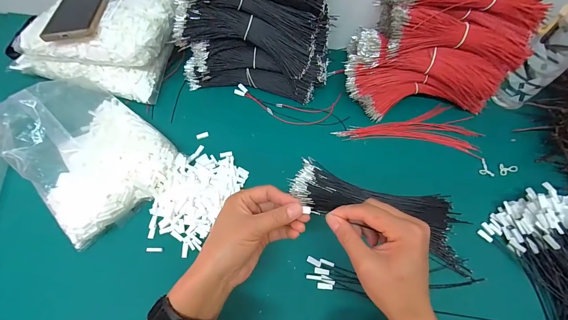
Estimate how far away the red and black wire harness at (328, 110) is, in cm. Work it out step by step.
Endpoints: (233, 93), (337, 102)
Actual size ≈ 18.6 cm
Size in pixels = √((337 - 233)² + (102 - 93)²) = 104 px
Focal length ≈ 280 px
Distance from the camera = focal length · actual size / size in pixels = 280 · 18.6 / 104 = 50.1 cm
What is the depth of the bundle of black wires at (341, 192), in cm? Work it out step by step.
Endpoints: (289, 186), (465, 261)
Actual size ≈ 28.4 cm
Size in pixels = √((465 - 289)² + (261 - 186)²) = 191 px
Distance from the camera = focal length · actual size / size in pixels = 280 · 28.4 / 191 = 41.6 cm
